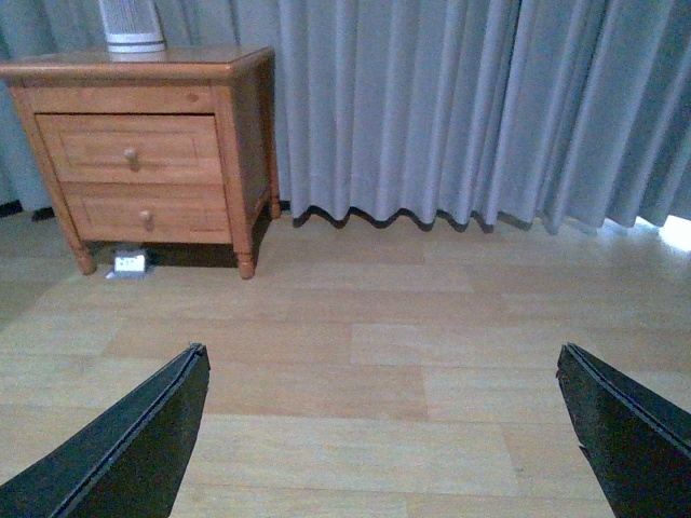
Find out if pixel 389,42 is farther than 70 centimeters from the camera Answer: yes
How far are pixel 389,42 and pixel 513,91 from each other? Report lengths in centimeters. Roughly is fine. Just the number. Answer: 32
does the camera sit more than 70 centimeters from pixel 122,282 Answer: yes
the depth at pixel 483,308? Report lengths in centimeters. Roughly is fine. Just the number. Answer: 101
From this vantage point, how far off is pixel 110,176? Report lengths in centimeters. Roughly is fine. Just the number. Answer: 91
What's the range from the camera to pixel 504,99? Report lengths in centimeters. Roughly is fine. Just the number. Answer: 104
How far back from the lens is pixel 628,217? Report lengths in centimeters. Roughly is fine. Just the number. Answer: 111
